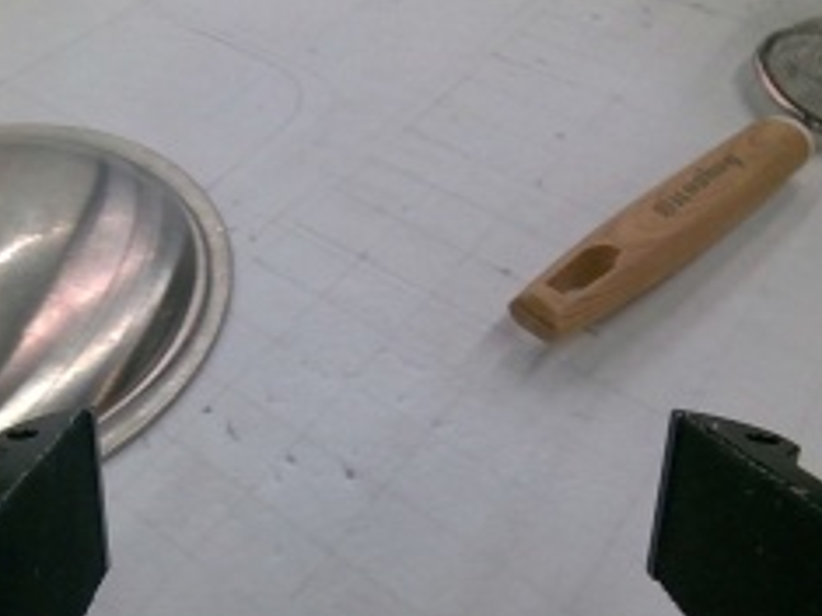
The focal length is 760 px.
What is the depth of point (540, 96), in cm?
26.5
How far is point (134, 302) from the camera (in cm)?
20.5
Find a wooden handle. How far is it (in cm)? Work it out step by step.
Location: (697, 204)
Edges: (640, 197), (684, 260)
Span in the image = √((684 - 640)² + (260 - 197)²) = 77 px
Physical span ≈ 2.0 cm
Distance from the camera = focal length · physical span / span in the image = 760 · 2.0 / 77 = 19.7 cm
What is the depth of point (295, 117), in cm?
26.0
